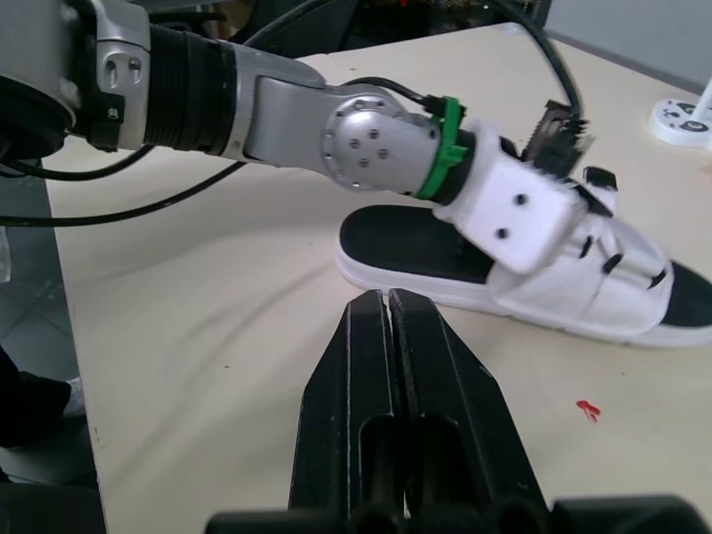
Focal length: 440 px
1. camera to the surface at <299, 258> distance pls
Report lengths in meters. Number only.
0.321
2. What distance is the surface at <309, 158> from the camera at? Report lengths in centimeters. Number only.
24.6
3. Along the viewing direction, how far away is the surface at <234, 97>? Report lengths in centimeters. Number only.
22.1
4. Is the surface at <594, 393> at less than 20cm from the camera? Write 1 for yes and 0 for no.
0
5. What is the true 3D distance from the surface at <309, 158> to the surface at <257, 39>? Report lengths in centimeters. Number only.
8.8
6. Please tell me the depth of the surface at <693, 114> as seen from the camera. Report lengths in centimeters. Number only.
53.0
